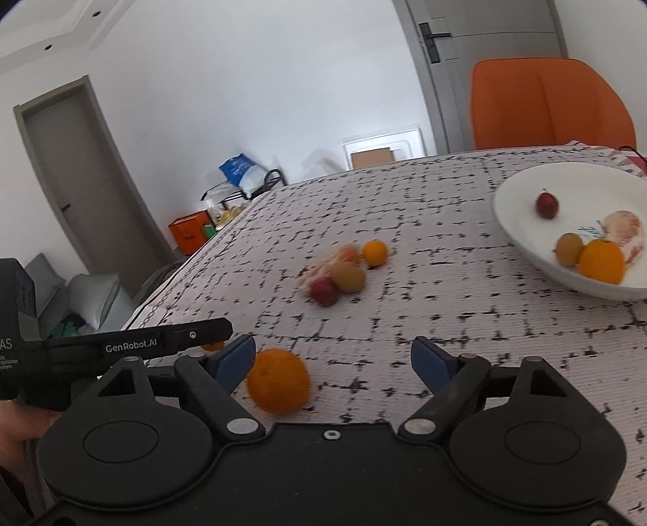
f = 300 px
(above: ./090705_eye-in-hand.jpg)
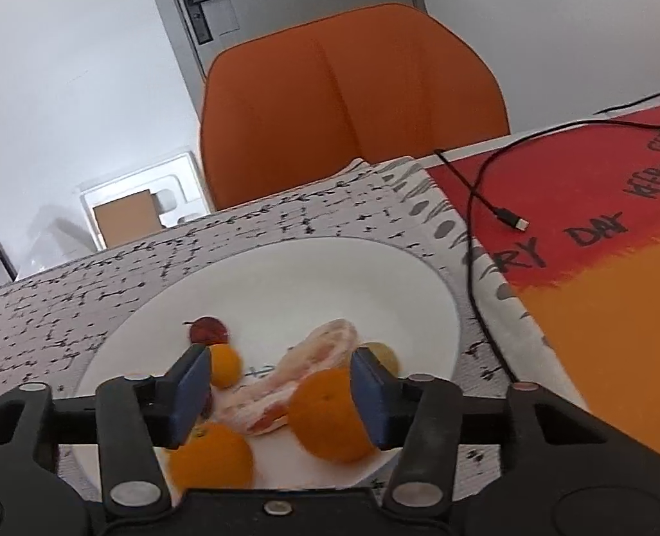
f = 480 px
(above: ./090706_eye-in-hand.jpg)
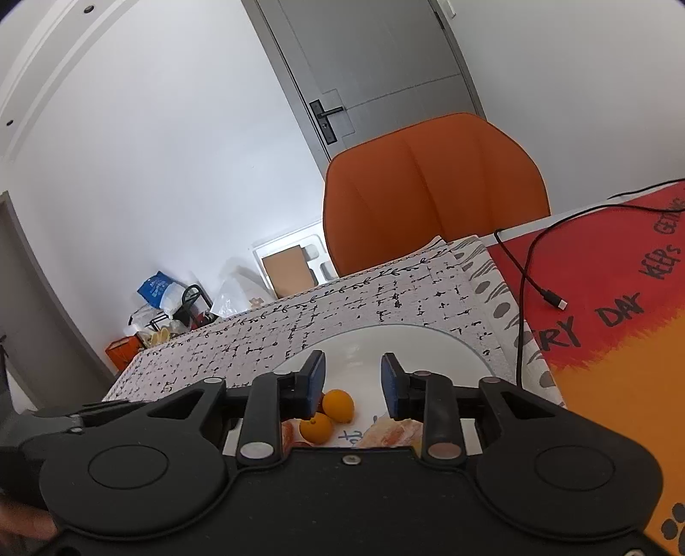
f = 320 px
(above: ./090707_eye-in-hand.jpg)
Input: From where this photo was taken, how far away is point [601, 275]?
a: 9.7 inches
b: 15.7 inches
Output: a
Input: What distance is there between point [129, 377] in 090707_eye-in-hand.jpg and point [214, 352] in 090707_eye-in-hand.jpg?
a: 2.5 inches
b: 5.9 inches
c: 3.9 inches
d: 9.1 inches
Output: d
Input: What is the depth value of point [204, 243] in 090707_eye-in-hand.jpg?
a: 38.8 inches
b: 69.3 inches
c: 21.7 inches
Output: b
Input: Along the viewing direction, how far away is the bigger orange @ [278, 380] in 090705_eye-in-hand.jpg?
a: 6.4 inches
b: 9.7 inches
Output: a
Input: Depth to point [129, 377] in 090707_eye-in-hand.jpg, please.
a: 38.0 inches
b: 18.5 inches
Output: b
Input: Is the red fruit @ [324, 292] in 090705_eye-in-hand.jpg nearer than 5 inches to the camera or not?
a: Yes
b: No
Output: b
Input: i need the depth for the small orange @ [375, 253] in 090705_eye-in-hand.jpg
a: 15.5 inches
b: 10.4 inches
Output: b
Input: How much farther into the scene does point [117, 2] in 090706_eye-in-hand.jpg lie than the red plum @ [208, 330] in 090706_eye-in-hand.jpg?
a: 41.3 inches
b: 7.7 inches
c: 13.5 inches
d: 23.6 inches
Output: a
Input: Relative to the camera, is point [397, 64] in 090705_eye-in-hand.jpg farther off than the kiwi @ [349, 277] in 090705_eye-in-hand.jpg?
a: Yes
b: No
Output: a
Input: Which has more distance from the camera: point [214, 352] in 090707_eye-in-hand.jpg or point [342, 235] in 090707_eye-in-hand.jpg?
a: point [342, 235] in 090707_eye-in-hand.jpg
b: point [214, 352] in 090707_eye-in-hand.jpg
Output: a
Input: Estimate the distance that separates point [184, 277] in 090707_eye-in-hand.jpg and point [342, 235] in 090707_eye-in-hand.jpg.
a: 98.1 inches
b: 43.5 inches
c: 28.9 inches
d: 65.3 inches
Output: d
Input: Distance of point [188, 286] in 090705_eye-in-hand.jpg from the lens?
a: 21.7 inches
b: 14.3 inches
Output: b
